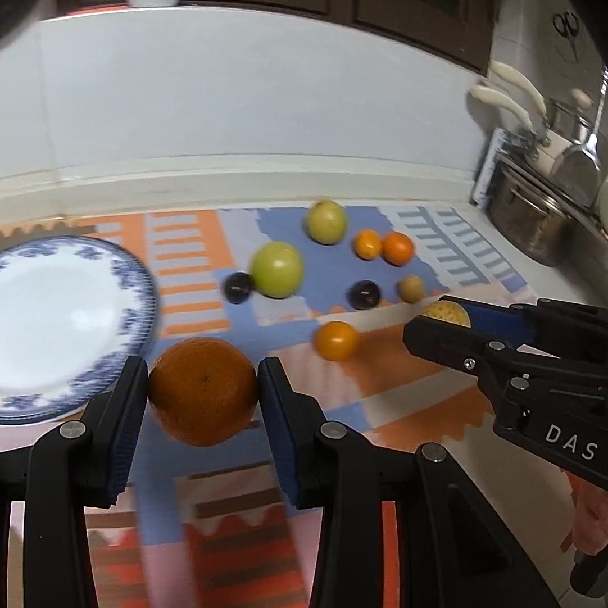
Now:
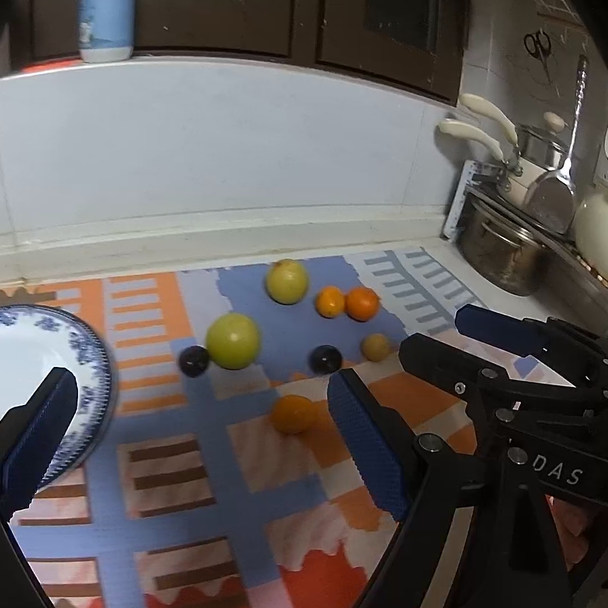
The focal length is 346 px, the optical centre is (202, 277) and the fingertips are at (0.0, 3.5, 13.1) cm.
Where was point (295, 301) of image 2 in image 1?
[334, 242]
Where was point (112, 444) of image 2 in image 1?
[154, 364]
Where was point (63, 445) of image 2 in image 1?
[105, 365]
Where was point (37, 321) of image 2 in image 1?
[77, 250]
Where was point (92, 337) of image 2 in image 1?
[135, 264]
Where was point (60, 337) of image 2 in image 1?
[102, 264]
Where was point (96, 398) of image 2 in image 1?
[140, 319]
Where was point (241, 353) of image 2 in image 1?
[285, 280]
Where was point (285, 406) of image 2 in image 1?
[328, 334]
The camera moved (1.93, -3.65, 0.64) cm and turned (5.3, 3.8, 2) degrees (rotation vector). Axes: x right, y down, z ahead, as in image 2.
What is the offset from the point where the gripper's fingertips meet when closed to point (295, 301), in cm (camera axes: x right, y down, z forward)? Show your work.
Same point in image 1: (334, 242)
Lens distortion: too large to triangulate
Estimated depth ≈ 37.1 cm
Right of the camera ≈ 10.2 cm
Down from the camera ≈ 2.6 cm
Offset = (right, down, depth) - fingertips = (10.2, 2.6, 37.1) - (0.0, 3.5, 13.1) = (10.2, -0.9, 24.0) cm
Between the fingers? no
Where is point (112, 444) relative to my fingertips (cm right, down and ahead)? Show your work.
Same point in image 1: (154, 364)
Lens distortion: too large to triangulate
Estimated depth ≈ 23.5 cm
Right of the camera ≈ -6.9 cm
Down from the camera ≈ 12.6 cm
Offset = (right, down, depth) - fingertips = (-6.9, 12.6, 23.5) - (0.0, 3.5, 13.1) = (-6.9, 9.1, 10.4) cm
Between the fingers? no
